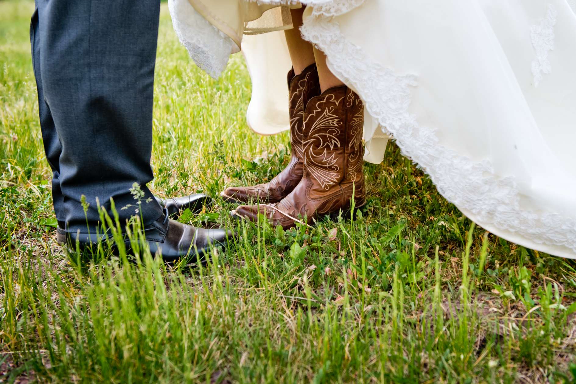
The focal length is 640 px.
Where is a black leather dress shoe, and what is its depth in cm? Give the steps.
Location: (157, 239)
Edge pixels: (56, 237), (231, 239)
Size in pixels = √((231 − 56)² + (239 − 237)²) = 175 px
Physical size ≈ 27.8 cm
Depth = focal length × physical size ÷ size in pixels = 640 × 27.8 ÷ 175 = 101.7 cm
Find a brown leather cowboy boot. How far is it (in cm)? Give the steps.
Location: (324, 163)
Edge pixels: (289, 228), (356, 95)
Size in pixels = √((356 − 289)² + (228 − 95)²) = 149 px
Physical size ≈ 27.0 cm
Depth = focal length × physical size ÷ size in pixels = 640 × 27.0 ÷ 149 = 116.0 cm
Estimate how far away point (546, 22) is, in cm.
109.2
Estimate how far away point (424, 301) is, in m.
0.890
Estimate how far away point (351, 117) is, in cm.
115.6
